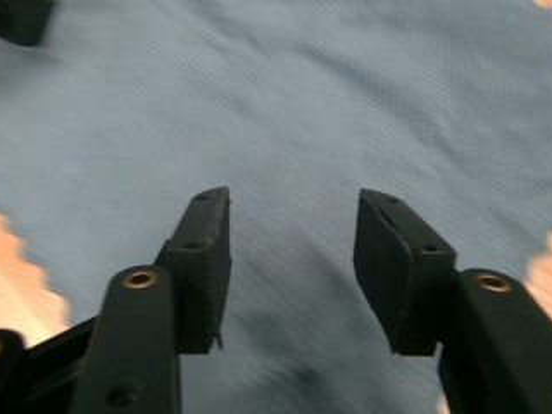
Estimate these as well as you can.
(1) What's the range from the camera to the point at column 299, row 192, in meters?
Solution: 0.131 m
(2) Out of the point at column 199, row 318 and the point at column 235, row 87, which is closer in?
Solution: The point at column 199, row 318
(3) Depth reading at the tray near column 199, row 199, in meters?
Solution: Can't see any tray
